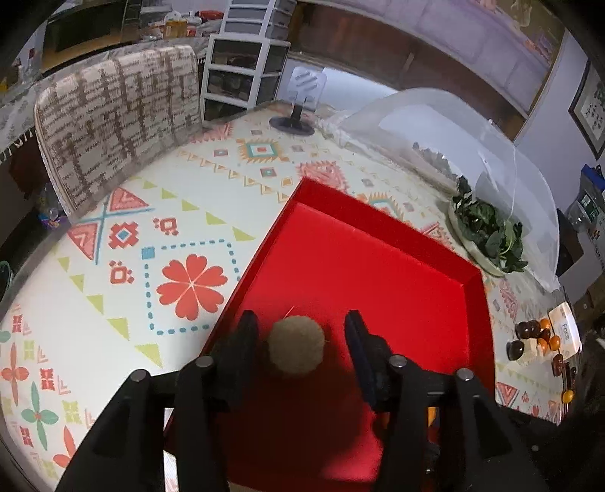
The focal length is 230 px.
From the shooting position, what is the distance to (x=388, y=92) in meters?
0.644

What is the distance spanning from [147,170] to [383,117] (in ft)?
1.300

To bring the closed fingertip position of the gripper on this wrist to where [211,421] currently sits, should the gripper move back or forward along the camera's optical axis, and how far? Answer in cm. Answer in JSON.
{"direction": "back", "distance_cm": 7.8}

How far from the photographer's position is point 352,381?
14.2 cm

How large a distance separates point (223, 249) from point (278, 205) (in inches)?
3.09

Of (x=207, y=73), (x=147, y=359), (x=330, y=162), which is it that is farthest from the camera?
(x=207, y=73)

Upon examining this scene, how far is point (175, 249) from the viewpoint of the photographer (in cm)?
16.7

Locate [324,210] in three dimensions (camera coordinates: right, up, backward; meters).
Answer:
(0.023, 0.045, -0.231)

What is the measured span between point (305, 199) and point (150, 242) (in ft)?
0.496

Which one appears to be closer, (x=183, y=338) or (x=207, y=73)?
(x=183, y=338)

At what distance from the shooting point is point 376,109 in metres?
0.353

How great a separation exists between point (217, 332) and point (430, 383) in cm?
10.5

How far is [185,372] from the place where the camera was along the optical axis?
0.222 ft

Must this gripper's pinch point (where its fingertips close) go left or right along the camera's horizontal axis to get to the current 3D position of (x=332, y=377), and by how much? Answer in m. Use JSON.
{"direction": "right", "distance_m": 0.021}

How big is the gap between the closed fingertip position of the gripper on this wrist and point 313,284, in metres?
0.054

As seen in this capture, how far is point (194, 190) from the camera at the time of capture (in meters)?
0.212

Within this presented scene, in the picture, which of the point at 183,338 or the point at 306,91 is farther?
the point at 306,91

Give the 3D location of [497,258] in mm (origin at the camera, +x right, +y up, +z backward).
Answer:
(312, -4, -272)

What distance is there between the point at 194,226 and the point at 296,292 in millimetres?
104

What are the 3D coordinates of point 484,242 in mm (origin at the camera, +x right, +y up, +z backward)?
(269, 20, -265)

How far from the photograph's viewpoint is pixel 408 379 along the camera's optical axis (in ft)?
0.215

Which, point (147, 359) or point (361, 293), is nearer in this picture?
point (147, 359)

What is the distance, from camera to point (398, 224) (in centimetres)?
21.6

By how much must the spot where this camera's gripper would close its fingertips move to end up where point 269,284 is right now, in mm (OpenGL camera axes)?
(-24, 14, -40)

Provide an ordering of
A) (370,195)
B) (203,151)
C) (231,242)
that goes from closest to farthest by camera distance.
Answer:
(231,242) < (203,151) < (370,195)

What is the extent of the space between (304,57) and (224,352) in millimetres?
1570

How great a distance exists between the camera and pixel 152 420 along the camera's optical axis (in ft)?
0.163
